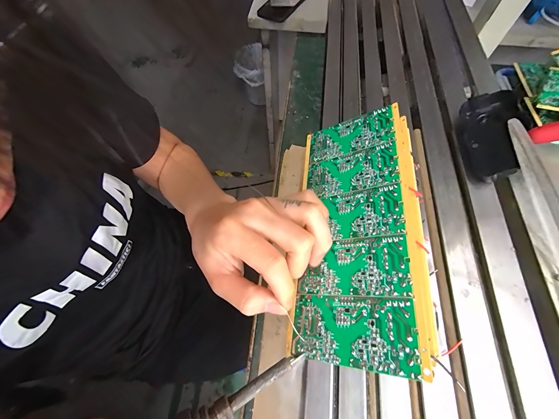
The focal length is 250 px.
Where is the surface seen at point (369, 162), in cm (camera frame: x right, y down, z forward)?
(8.0, -4.1, 21.7)

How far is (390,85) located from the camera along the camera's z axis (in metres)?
0.401

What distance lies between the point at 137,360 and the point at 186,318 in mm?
94

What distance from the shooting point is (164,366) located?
0.416 m

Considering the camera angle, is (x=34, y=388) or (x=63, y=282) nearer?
(x=63, y=282)

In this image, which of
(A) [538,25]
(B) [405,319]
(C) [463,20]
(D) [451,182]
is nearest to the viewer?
(B) [405,319]

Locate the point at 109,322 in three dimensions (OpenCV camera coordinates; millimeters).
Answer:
(-244, 163, 354)

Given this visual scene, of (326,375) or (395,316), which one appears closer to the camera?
(395,316)

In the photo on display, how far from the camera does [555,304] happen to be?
0.674 ft

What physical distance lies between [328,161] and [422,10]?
455 mm

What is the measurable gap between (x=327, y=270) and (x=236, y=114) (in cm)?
170.4

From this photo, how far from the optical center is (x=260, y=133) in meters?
1.673

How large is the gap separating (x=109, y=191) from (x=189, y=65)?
175.0 centimetres

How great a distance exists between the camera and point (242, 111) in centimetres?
167.8

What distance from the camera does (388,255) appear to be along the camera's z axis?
17.4cm

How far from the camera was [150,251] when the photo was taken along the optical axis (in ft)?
1.306

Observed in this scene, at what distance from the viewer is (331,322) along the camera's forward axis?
17.5 centimetres

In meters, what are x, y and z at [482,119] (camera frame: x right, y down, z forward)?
(0.247, -0.109, 0.300)

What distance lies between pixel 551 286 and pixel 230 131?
69.84 inches

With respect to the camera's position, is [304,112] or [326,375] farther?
[304,112]

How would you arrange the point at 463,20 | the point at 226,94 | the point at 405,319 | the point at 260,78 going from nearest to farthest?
the point at 405,319 → the point at 463,20 → the point at 260,78 → the point at 226,94

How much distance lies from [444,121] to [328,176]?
0.207 m

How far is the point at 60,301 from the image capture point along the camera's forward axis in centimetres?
26.4
